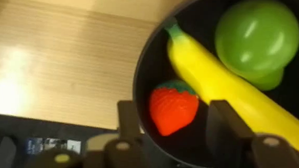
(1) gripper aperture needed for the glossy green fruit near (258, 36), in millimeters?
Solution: 68 millimeters.
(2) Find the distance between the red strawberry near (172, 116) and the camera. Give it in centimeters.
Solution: 33.8 centimeters.
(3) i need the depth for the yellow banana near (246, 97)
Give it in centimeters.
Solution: 31.6 centimeters.
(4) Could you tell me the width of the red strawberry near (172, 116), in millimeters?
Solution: 45 millimeters.
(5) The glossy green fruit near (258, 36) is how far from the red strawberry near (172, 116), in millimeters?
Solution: 95 millimeters.
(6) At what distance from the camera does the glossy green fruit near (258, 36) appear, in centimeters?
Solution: 30.1 centimeters.
